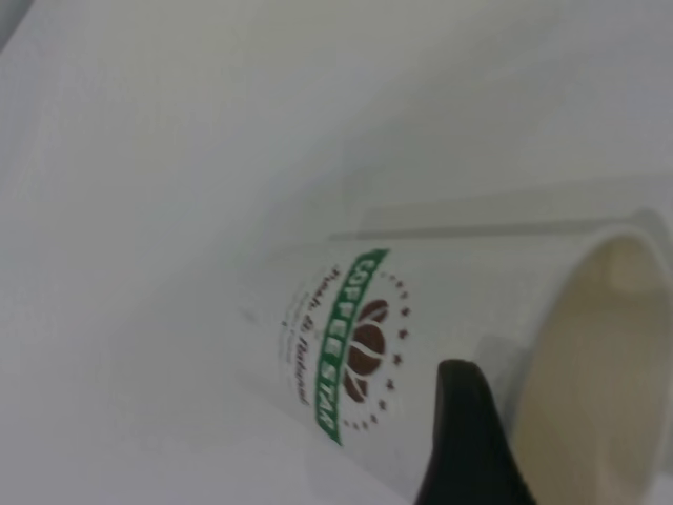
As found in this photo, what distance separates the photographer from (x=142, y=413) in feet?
1.081

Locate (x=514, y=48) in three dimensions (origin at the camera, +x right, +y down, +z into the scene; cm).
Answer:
(5.3, -6.5, 20.0)

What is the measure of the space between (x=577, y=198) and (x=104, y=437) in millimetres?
279

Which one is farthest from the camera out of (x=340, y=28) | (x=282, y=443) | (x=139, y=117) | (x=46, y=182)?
(x=46, y=182)

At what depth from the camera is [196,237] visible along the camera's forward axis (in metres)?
0.293

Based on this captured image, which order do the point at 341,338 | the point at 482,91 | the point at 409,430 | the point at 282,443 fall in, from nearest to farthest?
the point at 409,430 → the point at 341,338 → the point at 482,91 → the point at 282,443

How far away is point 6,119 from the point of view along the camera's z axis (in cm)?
37.8

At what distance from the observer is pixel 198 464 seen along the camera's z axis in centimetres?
30.7

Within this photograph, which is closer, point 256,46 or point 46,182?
point 256,46

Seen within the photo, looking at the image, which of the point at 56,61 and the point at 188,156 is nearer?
the point at 188,156

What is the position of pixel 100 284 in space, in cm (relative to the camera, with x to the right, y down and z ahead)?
(-12.8, 1.3, 34.1)

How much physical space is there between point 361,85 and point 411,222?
53 millimetres

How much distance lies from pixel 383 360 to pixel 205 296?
0.160 m

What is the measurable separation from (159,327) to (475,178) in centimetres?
17.9

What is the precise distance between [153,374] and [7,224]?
0.148 m

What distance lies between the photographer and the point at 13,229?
1.270 ft

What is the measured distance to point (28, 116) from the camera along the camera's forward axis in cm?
36.4

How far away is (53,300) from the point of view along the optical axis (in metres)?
0.369

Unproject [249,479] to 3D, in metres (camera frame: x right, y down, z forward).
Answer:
(-0.041, 0.097, 0.287)

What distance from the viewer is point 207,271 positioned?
0.290m

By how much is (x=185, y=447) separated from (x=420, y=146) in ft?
0.616

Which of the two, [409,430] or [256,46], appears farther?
[256,46]

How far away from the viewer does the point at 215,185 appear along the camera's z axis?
282 mm
